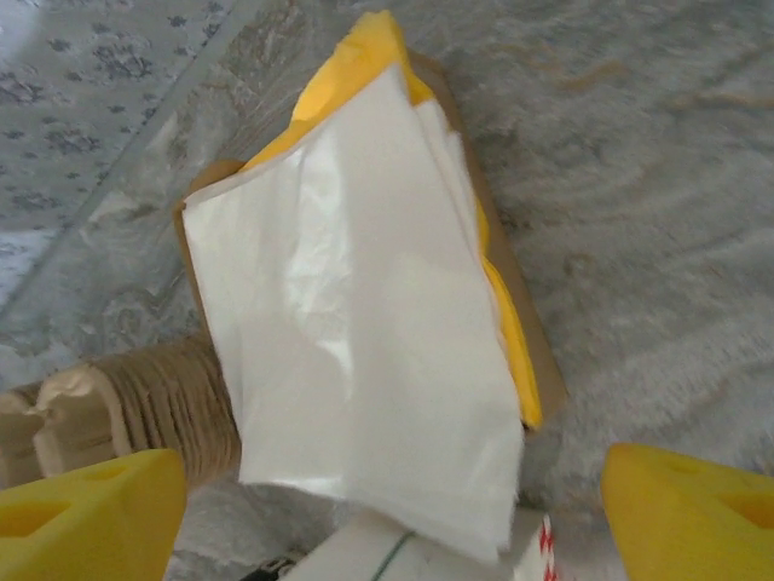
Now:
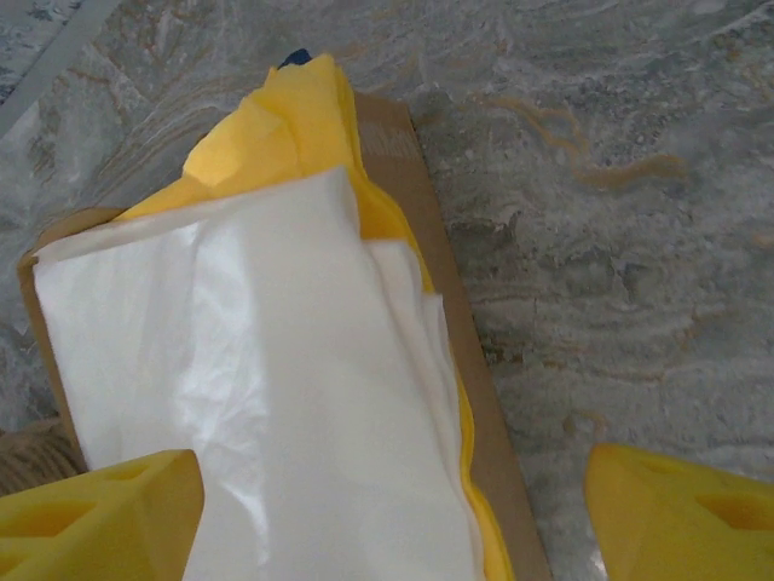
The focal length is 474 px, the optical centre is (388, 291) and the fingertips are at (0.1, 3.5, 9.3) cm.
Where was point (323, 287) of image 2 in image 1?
[389, 147]
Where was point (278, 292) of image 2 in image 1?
[360, 166]
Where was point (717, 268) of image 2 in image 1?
[652, 129]
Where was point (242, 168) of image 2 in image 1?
[336, 91]
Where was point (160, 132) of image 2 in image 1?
[265, 115]
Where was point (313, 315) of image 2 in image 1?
[383, 172]
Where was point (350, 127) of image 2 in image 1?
[401, 45]
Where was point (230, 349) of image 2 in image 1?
[325, 228]
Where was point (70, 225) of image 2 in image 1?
[209, 176]
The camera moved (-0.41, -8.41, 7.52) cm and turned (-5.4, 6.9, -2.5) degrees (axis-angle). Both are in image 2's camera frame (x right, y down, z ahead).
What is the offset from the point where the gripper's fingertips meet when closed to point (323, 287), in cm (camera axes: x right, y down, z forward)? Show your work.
Match in image 1: (389, 147)
Lens distortion: small
Corrected for the turn = (389, 147) rotated by (5.4, -6.9, 2.5) degrees = (338, 94)
Shift in y = 94 − 287 = -193 px
Pixels from centre = 94 − 291 = -197 px
Depth = (focal length × move down − pixels from centre × move ahead) / shift = (474 × (-8.41) − (-197) × 7.52) / (-193) = (-3986.34 − (-1481.44)) / (-193) = -2504.9 / (-193) = 13.0 cm
Right of the camera = (x − centre x) × depth / focal length = (323 − 388) × 13.0 / 474 = -1.8 cm
Down from the camera = (y − centre y) × depth / focal length = (287 − 291) × 13.0 / 474 = -0.1 cm
Offset = (right, down, depth) − fingertips = (-1.8, -0.1, 13.0) − (0.1, 3.5, 9.3) = (-1.9, -3.6, 3.7) cm
Between the fingers? no
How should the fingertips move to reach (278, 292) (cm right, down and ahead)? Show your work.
Match in image 1: (360, 166)
Lens distortion: small
Corrected for the turn = (360, 166) rotated by (5.4, -6.9, 2.5) degrees = (307, 112)
Shift in y = 112 − 292 = -180 px
Pixels from centre = 112 − 291 = -179 px
Depth = (focal length × move down − pixels from centre × move ahead) / shift = (474 × (-8.41) − (-179) × 7.52) / (-180) = (-3986.34 − (-1346.08)) / (-180) = -2640.26 / (-180) = 14.7 cm
Right of the camera = (x − centre x) × depth / focal length = (278 − 388) × 14.7 / 474 = -3.4 cm
Down from the camera = (y − centre y) × depth / focal length = (292 − 291) × 14.7 / 474 = 0.0 cm
Offset = (right, down, depth) − fingertips = (-3.4, 0.0, 14.7) − (0.1, 3.5, 9.3) = (-3.5, -3.5, 5.4) cm
Between the fingers? no
